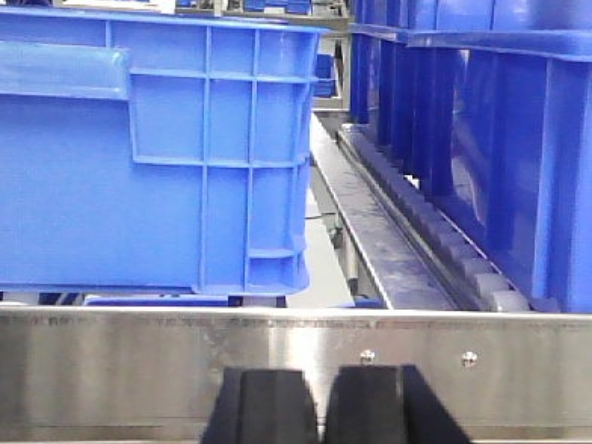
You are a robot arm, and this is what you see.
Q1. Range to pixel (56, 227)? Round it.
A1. about 17 in

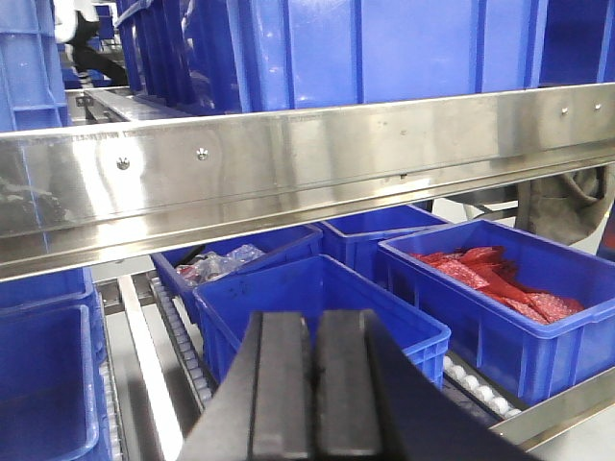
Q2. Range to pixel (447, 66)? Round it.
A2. about 19 in

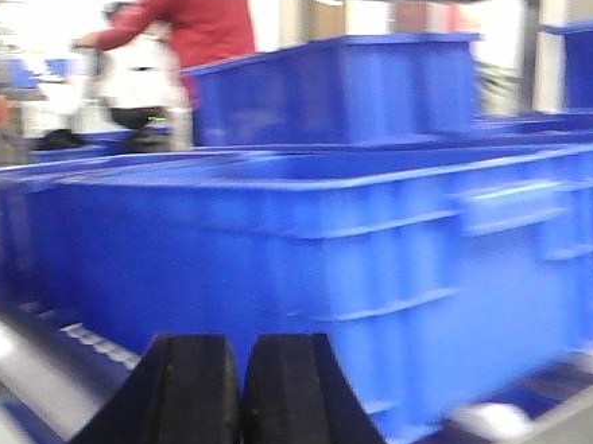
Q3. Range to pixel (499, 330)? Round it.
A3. about 19 in

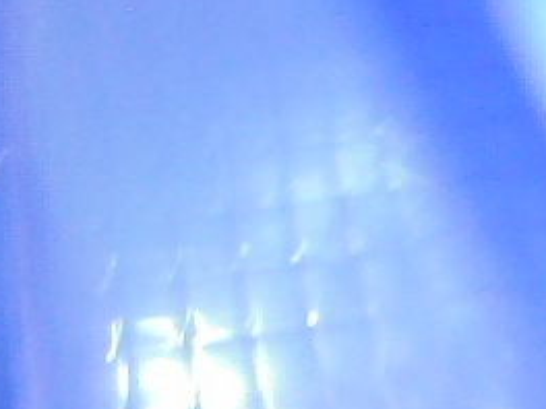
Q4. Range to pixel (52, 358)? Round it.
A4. about 12 in

